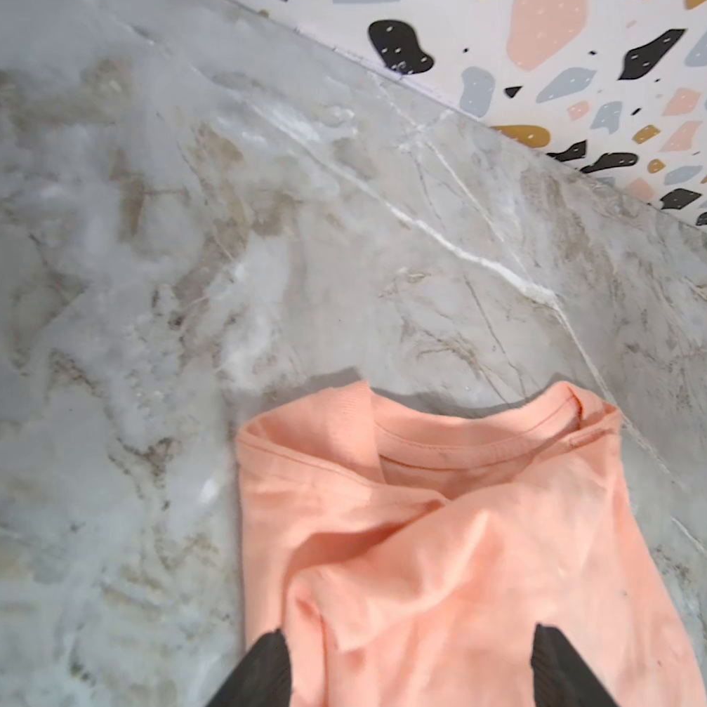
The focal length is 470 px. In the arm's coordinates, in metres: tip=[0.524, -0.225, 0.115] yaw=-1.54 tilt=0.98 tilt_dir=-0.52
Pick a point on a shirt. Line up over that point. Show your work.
Shirt: pixel (450, 568)
Where the gripper would land: (241, 619)
Offset right in the picture ~ 0.059 m
Offset up in the picture ~ 0.015 m
Picture right, in the arm's axes = (cos(yaw), sin(yaw)) = (cos(-1.54), sin(-1.54)) = (0.031, -1.000)
Picture up, in the arm's axes = (-sin(yaw), cos(yaw)) = (1.000, 0.031)
Move = offset right * picture right + offset up * picture up = 0.059 * (0.031, -1.000) + 0.015 * (1.000, 0.031) = (0.017, -0.059) m
New position = tip + move = (0.524, -0.225) + (0.017, -0.059) = (0.541, -0.284) m
Length of the move = sqrt(0.017**2 + (-0.059)**2) = 0.061 m
Lined up before moving (within 0.02 m)? 0.061 >= 0.02, so no
